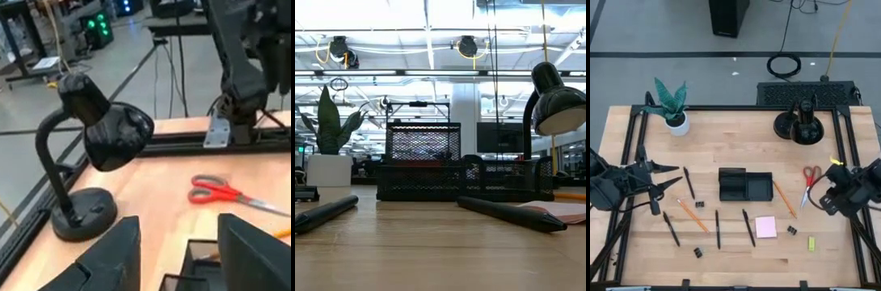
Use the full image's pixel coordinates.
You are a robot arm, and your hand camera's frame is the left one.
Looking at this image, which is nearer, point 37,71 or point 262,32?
point 262,32

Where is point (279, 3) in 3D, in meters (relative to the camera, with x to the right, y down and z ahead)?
(0.170, -0.180, 0.474)

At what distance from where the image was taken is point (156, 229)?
2.060ft

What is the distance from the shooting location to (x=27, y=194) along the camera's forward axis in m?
2.465

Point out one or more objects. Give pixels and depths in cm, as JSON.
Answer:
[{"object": "scissors", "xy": [237, 195], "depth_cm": 64.5}, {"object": "lamp", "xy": [94, 158], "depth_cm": 60.8}]

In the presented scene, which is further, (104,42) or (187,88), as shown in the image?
(104,42)

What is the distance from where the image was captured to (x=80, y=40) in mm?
5204

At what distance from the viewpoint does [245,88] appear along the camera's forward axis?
0.680 metres

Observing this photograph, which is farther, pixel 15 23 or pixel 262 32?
pixel 15 23

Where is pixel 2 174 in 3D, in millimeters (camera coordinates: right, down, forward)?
(-1111, 226, 2816)

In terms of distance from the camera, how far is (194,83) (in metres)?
3.398

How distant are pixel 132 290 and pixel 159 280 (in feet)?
1.562

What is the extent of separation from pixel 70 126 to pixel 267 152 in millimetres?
2736

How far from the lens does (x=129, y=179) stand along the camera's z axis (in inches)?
30.70

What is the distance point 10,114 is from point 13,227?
2.003 meters

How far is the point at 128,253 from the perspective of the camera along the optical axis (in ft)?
0.258

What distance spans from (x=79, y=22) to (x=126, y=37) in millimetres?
722

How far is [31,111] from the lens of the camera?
385.0cm
